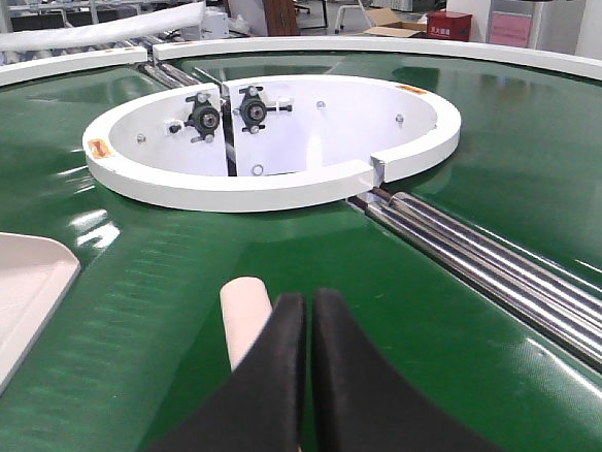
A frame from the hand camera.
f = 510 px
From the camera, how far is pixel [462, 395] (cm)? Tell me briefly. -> Maybe 39.2 cm.
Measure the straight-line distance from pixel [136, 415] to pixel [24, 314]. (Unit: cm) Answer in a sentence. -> I'd say 17.8 cm.
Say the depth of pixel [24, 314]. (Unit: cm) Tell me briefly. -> Maybe 48.5 cm.
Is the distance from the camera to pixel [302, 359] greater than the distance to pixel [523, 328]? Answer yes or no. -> no
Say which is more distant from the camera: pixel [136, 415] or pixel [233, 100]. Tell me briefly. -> Pixel [233, 100], by depth.
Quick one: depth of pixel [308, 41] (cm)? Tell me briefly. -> Roughly 162.1 cm.
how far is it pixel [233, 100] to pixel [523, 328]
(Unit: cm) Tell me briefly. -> Around 80.9 cm.
